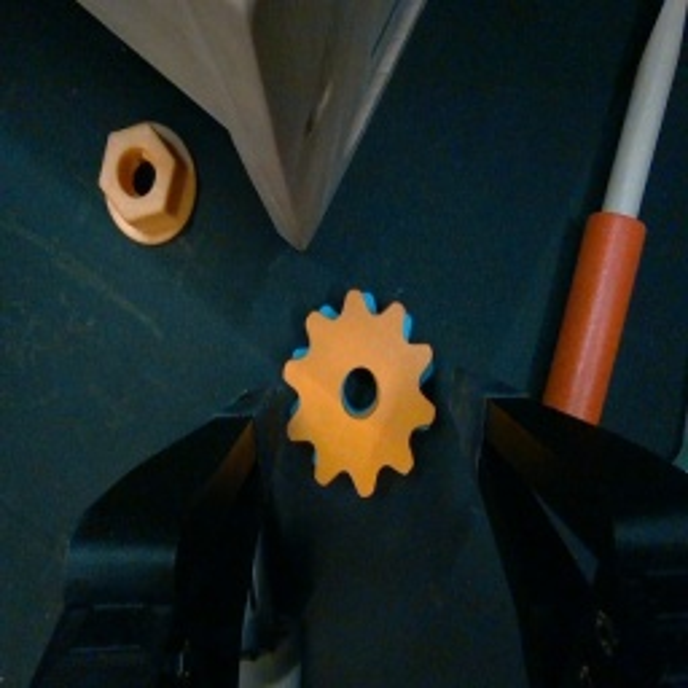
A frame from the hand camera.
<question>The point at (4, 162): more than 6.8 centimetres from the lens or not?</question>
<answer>Yes</answer>
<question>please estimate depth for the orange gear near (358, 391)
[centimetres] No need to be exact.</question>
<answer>15 centimetres</answer>
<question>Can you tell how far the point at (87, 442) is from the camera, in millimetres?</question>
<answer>151 millimetres</answer>
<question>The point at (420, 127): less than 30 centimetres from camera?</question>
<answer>Yes</answer>
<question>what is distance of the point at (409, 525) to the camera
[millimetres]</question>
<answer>157 millimetres</answer>
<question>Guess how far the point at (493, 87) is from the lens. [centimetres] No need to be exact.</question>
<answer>16 centimetres</answer>
